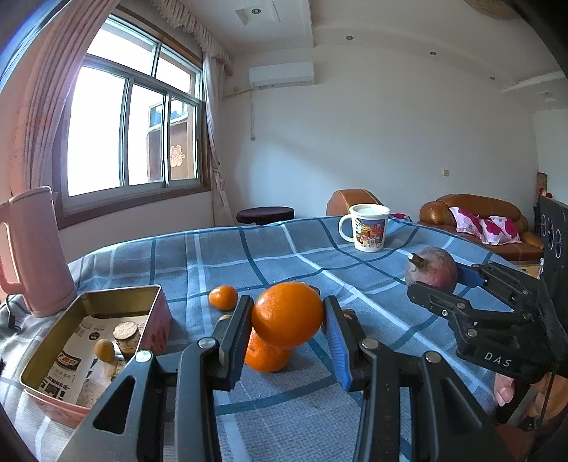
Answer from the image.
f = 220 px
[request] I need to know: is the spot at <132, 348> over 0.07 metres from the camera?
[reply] yep
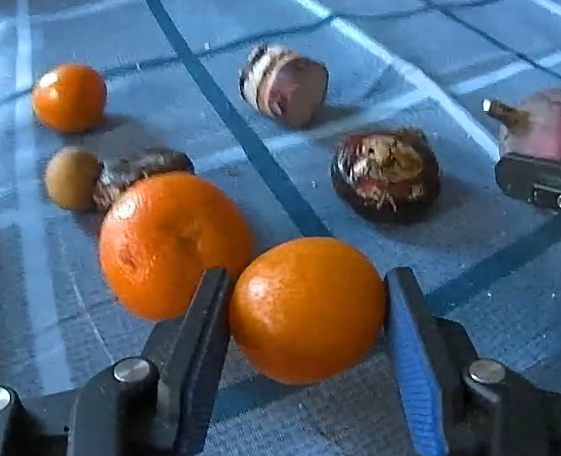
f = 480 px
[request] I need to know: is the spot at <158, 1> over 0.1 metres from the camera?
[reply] yep
